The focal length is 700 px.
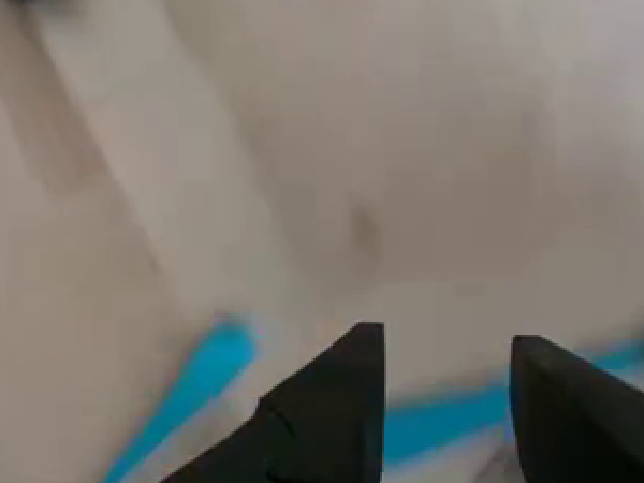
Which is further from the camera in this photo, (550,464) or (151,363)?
(151,363)

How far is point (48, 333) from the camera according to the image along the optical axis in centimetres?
26.9

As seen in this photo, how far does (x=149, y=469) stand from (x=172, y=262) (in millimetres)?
81

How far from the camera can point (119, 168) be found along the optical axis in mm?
251

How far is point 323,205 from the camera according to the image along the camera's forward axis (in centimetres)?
23.7

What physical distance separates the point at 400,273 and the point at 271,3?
9.9 centimetres

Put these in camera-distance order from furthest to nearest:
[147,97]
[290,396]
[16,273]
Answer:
[16,273], [147,97], [290,396]

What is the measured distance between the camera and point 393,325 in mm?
240

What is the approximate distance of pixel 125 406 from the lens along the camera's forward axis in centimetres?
26.8

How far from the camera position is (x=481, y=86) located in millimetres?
219

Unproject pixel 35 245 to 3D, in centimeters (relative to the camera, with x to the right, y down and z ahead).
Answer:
(-10.4, 0.1, 26.4)

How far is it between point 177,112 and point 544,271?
13.5 centimetres

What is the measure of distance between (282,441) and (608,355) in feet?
0.61

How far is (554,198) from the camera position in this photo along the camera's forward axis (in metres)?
0.22

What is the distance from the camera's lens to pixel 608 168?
214mm

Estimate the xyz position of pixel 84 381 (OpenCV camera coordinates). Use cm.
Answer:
(-8.8, 5.2, 27.0)

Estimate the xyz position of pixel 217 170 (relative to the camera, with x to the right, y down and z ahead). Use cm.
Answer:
(-3.5, -2.4, 24.3)

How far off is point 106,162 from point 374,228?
0.320ft

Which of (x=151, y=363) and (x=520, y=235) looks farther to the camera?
(x=151, y=363)

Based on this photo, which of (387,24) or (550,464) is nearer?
(550,464)

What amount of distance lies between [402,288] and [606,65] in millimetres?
98

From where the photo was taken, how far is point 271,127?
9.30 inches

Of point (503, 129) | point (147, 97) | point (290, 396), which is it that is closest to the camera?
point (290, 396)
